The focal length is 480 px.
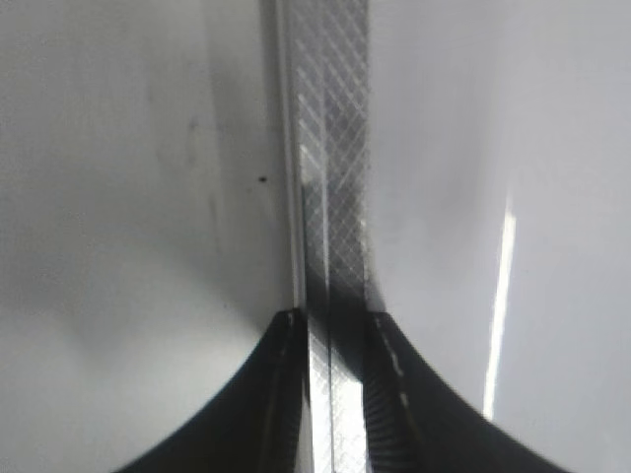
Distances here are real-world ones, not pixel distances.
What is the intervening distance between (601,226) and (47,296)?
149mm

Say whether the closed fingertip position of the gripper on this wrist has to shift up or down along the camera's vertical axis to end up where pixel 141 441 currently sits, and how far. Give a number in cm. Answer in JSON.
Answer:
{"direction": "down", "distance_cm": 2.7}

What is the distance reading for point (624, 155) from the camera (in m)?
0.135

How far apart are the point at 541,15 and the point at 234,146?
3.10 inches

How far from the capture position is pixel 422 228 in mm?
128

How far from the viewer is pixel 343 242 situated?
0.383 feet

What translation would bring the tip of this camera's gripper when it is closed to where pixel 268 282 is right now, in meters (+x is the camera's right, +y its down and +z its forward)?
(-0.014, -0.016, 0.004)

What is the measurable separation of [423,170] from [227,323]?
0.209ft

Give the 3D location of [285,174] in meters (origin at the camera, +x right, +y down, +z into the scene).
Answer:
(-0.007, -0.011, 0.116)

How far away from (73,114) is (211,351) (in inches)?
2.60

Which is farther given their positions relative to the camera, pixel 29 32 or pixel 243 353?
pixel 243 353

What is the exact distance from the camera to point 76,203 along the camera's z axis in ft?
0.356

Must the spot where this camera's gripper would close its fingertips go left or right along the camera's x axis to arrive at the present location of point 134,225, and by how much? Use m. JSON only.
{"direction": "left", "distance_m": 0.044}

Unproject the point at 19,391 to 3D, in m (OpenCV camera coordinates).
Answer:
(-0.073, 0.042, 0.120)

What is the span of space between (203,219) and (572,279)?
0.109m

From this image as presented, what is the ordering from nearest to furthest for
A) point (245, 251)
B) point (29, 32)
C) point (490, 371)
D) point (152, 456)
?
point (152, 456)
point (29, 32)
point (245, 251)
point (490, 371)

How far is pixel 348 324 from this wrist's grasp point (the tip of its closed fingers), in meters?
0.009

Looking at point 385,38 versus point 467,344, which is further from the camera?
point 467,344

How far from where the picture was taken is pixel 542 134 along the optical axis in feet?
0.415

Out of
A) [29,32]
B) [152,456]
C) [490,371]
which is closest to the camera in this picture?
[152,456]

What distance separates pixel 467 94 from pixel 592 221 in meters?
0.057

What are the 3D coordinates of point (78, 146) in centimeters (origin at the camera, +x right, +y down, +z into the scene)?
(-5.1, -1.6, 10.5)

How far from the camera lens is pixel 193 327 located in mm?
124

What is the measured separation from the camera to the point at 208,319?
0.124 meters

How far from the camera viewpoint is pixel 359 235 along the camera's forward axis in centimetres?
11.7

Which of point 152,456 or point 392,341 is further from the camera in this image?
point 392,341

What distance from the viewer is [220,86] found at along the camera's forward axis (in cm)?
10.7
